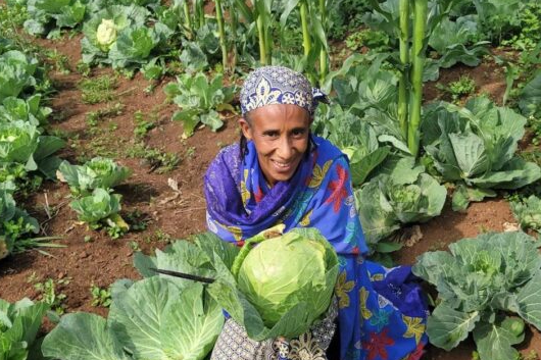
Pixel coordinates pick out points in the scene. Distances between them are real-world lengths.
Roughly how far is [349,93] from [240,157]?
1826 mm

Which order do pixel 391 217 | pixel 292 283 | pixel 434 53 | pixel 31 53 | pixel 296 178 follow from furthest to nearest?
pixel 31 53 > pixel 434 53 > pixel 391 217 > pixel 296 178 > pixel 292 283

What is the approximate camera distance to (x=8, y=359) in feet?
9.13

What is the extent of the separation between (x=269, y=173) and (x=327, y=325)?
27.4 inches

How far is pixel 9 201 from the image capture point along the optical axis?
4.05m

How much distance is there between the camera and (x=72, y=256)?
3904mm

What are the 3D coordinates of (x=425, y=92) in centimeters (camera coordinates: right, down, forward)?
(131, -74, 501)

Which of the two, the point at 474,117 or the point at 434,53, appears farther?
the point at 434,53

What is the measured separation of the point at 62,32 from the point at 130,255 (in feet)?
16.0

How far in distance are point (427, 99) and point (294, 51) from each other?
1.62 m

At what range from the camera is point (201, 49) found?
20.0 ft

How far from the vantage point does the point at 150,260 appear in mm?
3013

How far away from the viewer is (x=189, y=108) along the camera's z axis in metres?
5.17

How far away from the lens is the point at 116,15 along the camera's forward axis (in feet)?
22.7

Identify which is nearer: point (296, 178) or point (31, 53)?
point (296, 178)

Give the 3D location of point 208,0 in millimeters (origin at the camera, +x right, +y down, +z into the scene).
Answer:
(-779, -2270, 7570)

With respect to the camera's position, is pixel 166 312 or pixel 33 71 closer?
pixel 166 312

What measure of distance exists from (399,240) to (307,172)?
1.35 m

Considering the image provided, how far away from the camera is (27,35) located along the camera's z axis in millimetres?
7875

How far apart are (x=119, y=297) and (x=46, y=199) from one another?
2.04m

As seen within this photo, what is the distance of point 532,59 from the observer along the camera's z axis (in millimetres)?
4452

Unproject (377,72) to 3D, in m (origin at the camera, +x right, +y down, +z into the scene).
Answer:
(0.76, -0.76, 4.23)

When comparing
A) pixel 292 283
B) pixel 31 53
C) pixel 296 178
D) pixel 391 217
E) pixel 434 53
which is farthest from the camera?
pixel 31 53
